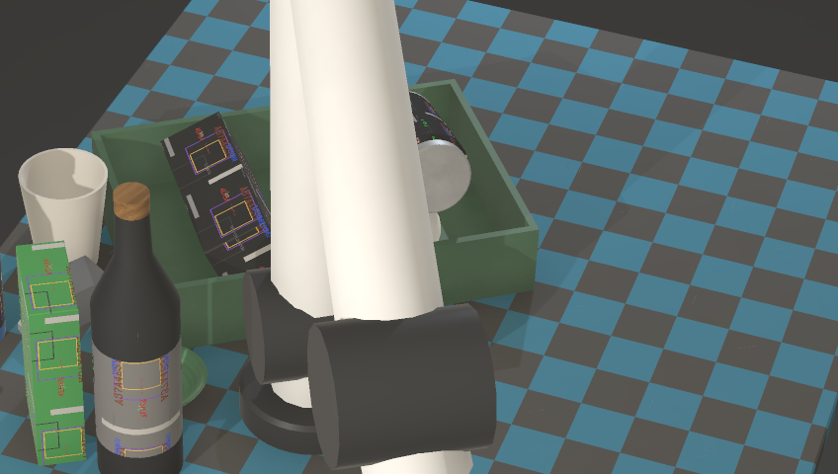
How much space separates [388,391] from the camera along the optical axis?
1.727 metres

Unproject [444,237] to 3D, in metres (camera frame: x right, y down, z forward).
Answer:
(0.025, 0.000, 2.553)

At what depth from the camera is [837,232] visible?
2.591 meters

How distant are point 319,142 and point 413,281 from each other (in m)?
0.139

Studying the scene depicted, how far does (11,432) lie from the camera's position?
230.8 centimetres

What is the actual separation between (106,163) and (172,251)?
108 mm

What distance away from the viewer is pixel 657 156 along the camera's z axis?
2.681 metres

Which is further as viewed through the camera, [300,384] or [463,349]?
[300,384]

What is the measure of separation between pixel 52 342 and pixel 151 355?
92 mm

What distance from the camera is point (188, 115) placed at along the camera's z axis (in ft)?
8.868

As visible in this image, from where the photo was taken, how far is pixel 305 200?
2165mm

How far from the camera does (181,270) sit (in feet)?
8.186

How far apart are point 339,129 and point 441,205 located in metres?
0.623

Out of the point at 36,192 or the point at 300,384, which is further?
the point at 36,192

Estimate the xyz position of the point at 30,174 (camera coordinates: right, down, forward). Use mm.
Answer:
(-373, -60, 2463)

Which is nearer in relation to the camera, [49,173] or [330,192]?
[330,192]

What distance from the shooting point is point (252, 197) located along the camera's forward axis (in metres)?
2.436
